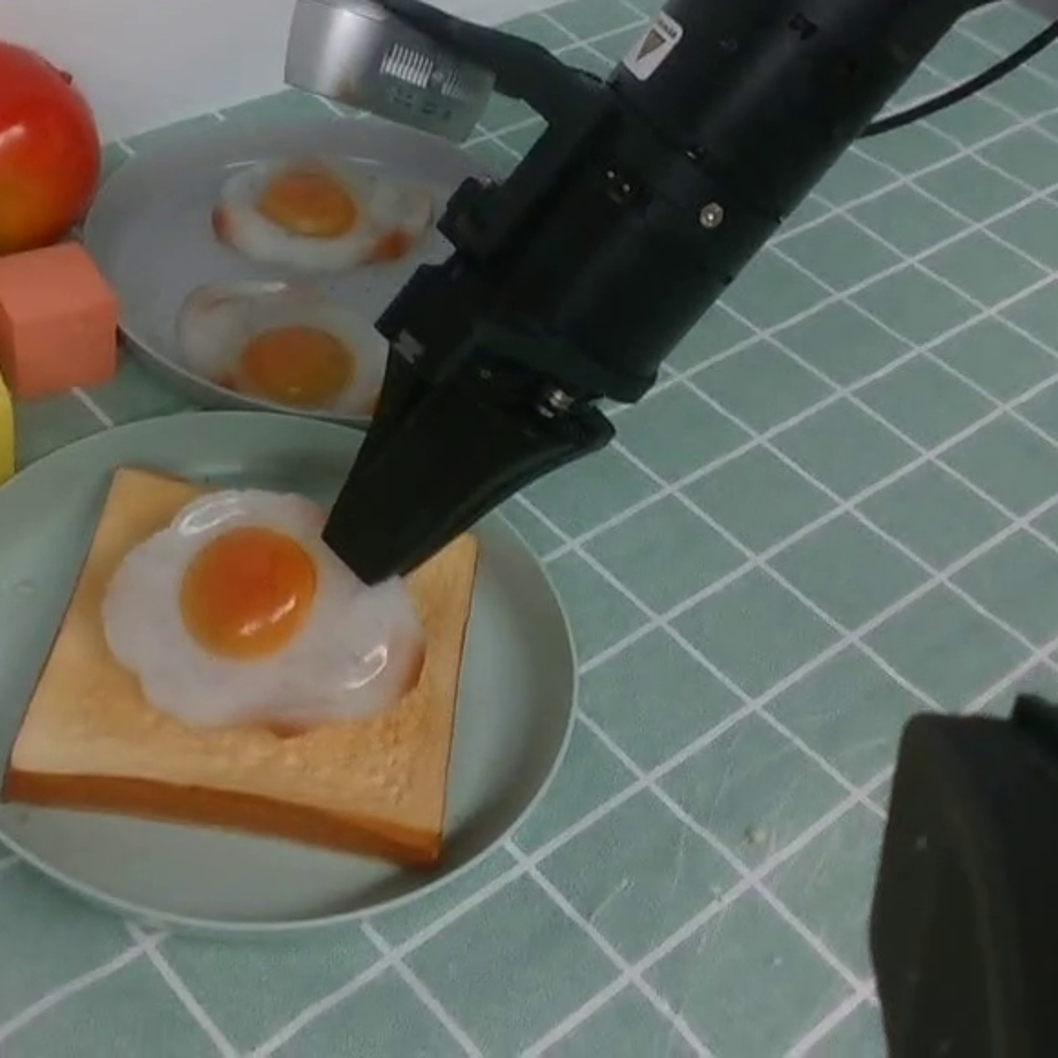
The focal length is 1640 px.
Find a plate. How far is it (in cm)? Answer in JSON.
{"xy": [190, 878], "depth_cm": 41.4}
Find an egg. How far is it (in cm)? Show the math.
Position in the image: (256, 641)
Edges: (157, 710), (341, 564)
Size in the image = √((341 − 157)² + (710 − 564)²) = 235 px
Actual size ≈ 6.4 cm
Depth = focal length × actual size ÷ size in the image = 1640 × 6.4 ÷ 235 = 44.7 cm
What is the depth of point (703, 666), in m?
0.51
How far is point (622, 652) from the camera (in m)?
0.51
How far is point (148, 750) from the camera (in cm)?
42.1
